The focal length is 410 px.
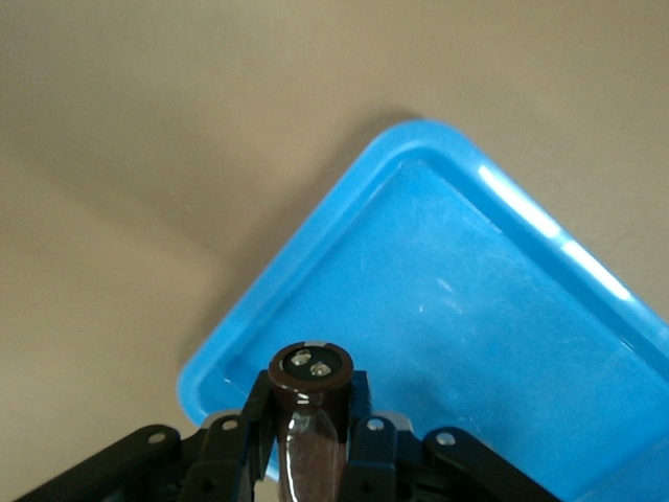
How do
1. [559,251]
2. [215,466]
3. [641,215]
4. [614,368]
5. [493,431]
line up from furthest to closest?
[493,431]
[614,368]
[641,215]
[559,251]
[215,466]

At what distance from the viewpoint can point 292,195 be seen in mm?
263

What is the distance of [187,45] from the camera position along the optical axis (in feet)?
0.789

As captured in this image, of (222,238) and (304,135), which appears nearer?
(304,135)

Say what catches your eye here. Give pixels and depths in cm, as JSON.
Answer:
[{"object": "tray", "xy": [469, 314], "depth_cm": 27.7}, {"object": "dark brown capacitor", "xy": [312, 368], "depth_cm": 13.9}]

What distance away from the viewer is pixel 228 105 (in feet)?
0.817

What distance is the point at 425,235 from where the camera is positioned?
10.33 inches

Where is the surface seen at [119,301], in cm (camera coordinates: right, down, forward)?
(-16.1, 3.4, 29.7)

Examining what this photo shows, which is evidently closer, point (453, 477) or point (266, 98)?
point (453, 477)

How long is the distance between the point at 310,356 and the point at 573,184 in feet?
0.665

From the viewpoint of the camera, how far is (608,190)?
24.8 centimetres

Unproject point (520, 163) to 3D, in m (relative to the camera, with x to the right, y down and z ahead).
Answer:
(0.112, -0.056, 0.247)

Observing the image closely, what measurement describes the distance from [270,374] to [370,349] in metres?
0.164

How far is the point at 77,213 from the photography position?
278 mm

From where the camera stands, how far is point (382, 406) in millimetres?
305

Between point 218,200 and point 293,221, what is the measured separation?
0.168 ft

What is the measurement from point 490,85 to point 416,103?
4.4cm

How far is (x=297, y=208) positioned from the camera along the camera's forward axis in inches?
10.45
